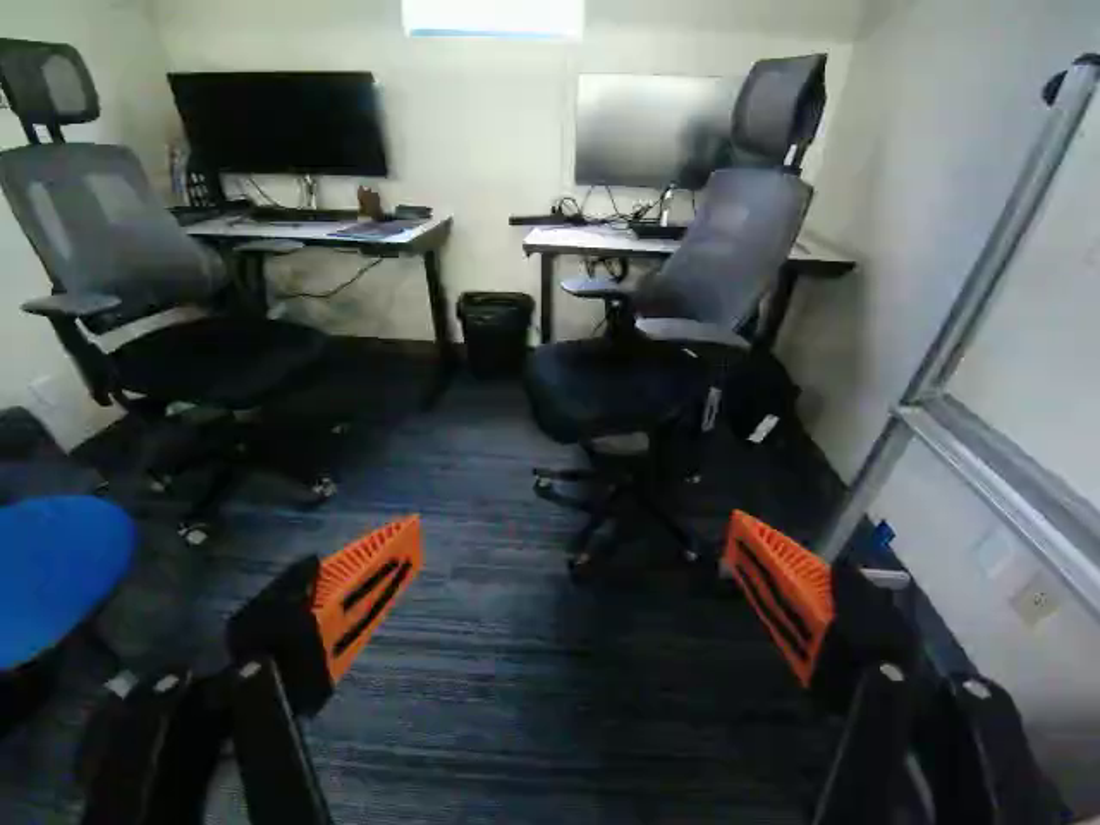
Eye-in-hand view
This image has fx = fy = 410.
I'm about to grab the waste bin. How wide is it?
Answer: 1.0 ft
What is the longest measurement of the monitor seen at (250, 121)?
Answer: 2.6 ft
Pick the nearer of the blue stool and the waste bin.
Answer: the blue stool
